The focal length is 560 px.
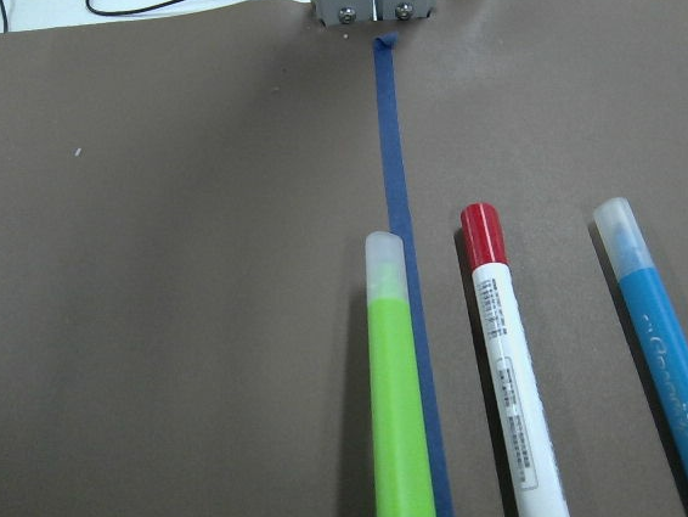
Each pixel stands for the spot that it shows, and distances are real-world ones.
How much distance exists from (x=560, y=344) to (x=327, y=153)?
14.2cm

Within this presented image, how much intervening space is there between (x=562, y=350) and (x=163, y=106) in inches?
9.34

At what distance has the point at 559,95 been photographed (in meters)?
0.291

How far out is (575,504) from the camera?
18.6cm

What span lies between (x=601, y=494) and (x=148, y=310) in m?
0.186

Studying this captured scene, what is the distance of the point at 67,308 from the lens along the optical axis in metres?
0.244

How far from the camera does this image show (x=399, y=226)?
0.253 m

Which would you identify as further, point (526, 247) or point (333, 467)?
point (526, 247)

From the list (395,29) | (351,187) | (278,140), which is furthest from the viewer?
(395,29)

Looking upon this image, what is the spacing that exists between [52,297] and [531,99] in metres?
0.250

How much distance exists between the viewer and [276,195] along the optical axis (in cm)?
26.9

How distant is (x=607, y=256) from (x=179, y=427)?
18.7 cm

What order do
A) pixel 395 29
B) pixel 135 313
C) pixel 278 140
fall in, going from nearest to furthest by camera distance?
pixel 135 313 → pixel 278 140 → pixel 395 29

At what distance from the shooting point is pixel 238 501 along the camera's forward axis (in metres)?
0.196

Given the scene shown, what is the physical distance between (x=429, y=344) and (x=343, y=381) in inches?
1.45

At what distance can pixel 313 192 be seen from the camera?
0.268 metres

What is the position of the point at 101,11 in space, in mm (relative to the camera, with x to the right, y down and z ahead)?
(-237, -241, 551)

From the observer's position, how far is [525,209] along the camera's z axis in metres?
0.253

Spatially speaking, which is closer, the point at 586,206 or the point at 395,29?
the point at 586,206

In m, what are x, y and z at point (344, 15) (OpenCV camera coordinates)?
(0.000, -0.138, 0.318)

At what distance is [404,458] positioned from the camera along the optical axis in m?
0.158

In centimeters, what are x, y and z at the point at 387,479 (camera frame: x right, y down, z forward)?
(1.2, 6.2, 15.6)

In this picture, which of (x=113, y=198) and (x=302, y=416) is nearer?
(x=302, y=416)
